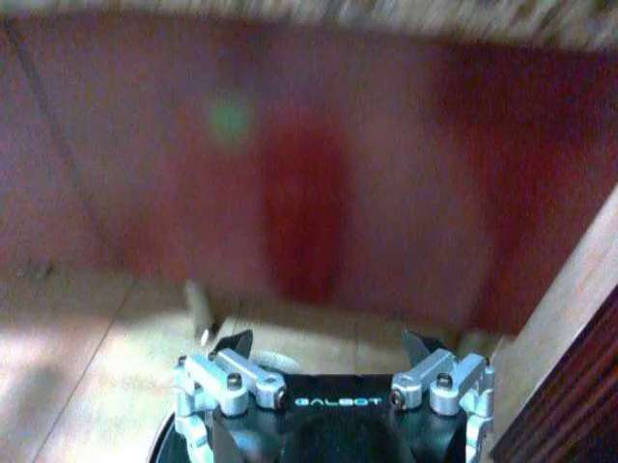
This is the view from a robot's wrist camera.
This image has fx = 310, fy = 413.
Prompt: What distance is point (370, 69) from the camera at (inches)? Reply in plain English.
Response: I'd estimate 14.3 in.

Prompt: Camera-to-point (419, 180) range (inches)? Reply in plain English.
Response: Depth: 17.0 in.

Prompt: Determine whether point (505, 223) is positioned at a distance of less than 40 in from the camera.
Response: yes

Prompt: Please tell me the depth of point (121, 102) as seen from the camera. I need it in inches. Reply in plain English.
Response: Depth: 16.7 in.

